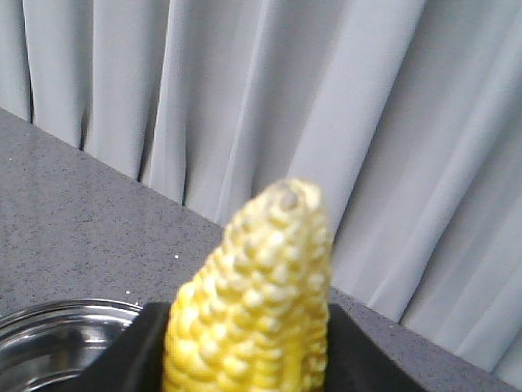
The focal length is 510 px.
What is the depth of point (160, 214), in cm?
79.2
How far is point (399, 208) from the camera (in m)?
0.654
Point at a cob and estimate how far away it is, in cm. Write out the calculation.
Position in the image: (245, 347)
Endpoints: (169, 322), (326, 339)
Size in pixels = sqrt((326 - 169)^2 + (339 - 322)^2) = 158 px
Real size ≈ 3.1 cm
Distance = focal length * real size / size in pixels = 510 * 3.1 / 158 = 10.0 cm
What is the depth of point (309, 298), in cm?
9.5
